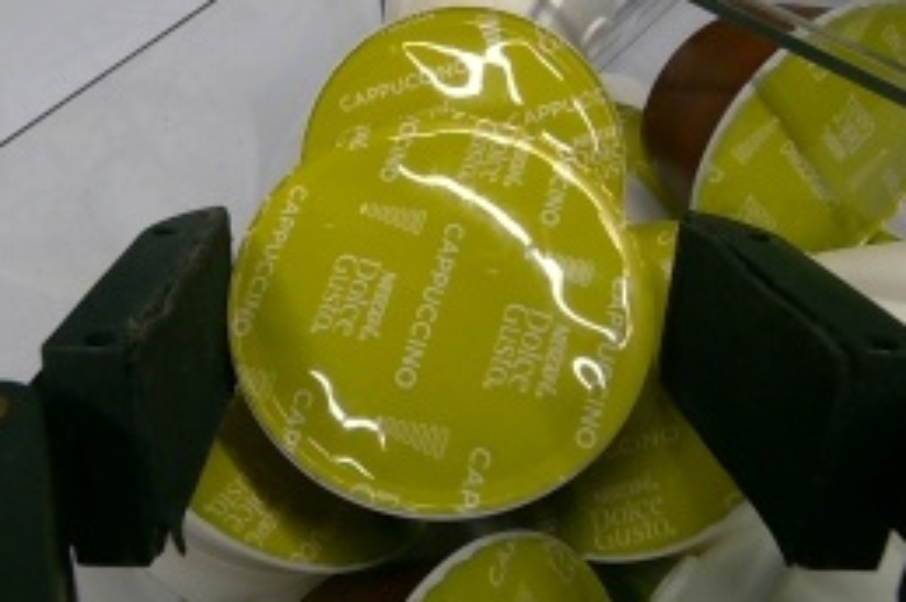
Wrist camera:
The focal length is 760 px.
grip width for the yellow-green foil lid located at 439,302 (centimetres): 4.6
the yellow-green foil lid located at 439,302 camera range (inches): 3.3
